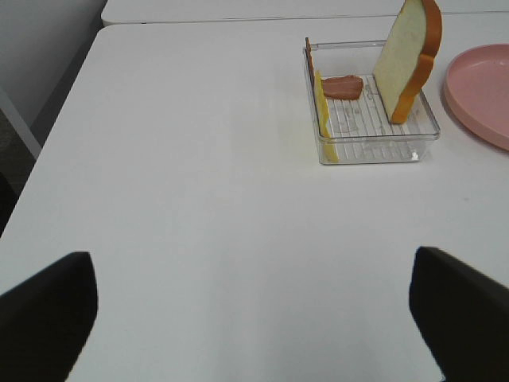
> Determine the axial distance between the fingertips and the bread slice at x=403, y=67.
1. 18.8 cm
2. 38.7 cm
2
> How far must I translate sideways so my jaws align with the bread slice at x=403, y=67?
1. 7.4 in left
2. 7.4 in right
2
